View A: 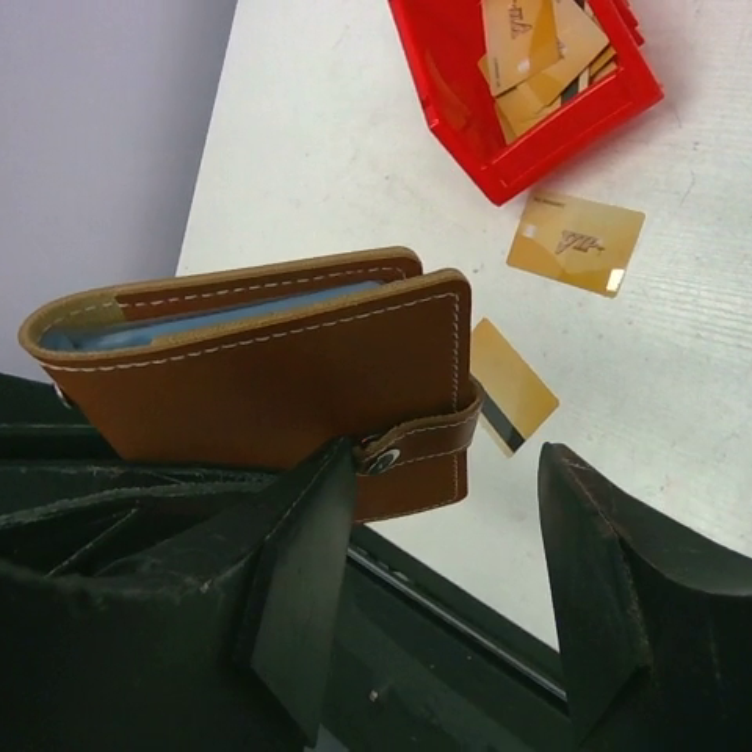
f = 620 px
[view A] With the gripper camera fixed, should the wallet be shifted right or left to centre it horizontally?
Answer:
Right
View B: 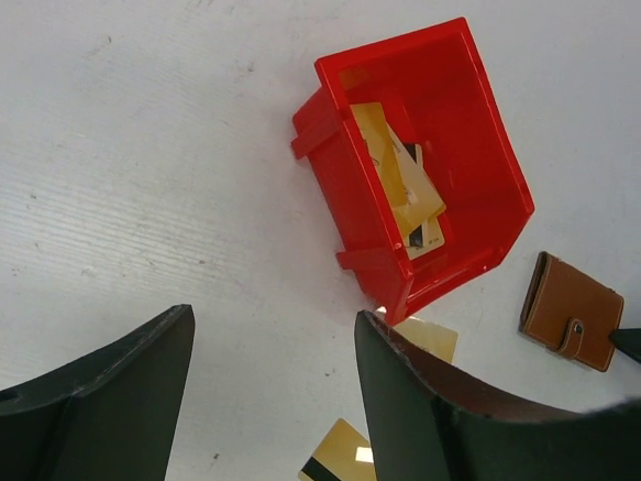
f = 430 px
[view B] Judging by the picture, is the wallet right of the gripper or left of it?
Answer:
Right
